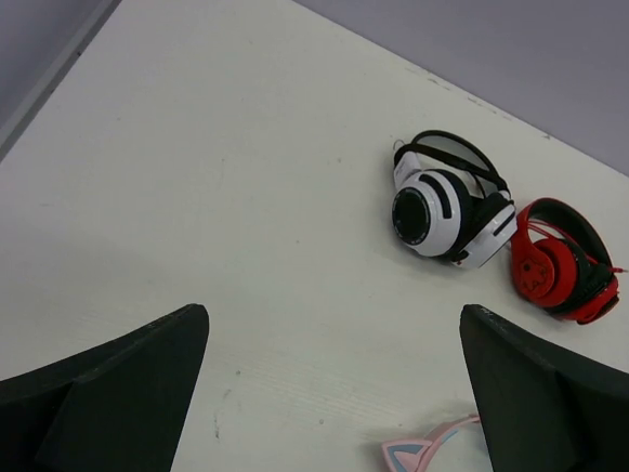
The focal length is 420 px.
**my fingertips and the red headphones at pixel x=564, y=275, less than 0.2 metres apart?**
No.

**What distance lies between the pink headband at pixel x=407, y=457 and the tips of the gripper?**
0.299 metres.

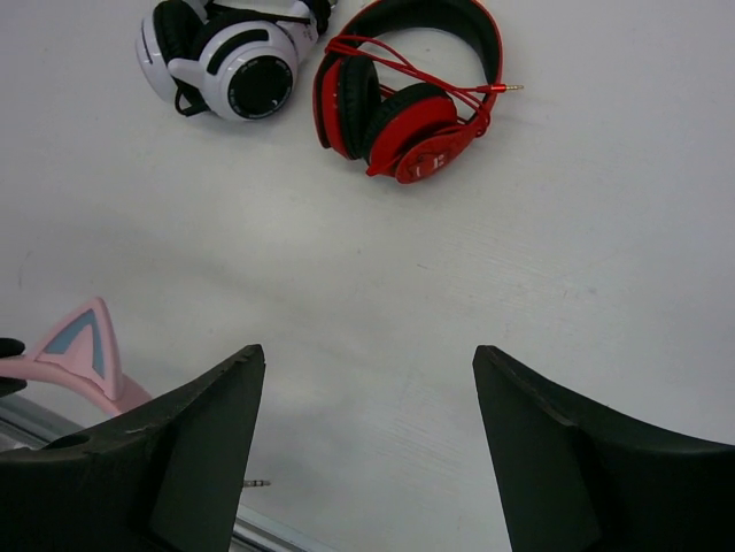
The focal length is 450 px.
**my fingertips and the red-and-black headphones at pixel x=409, y=135, less than 0.2 metres apart?**
No.

**What distance lies between the white-and-black headphones at pixel x=223, y=60 and the tips of the gripper?**
0.340 metres.

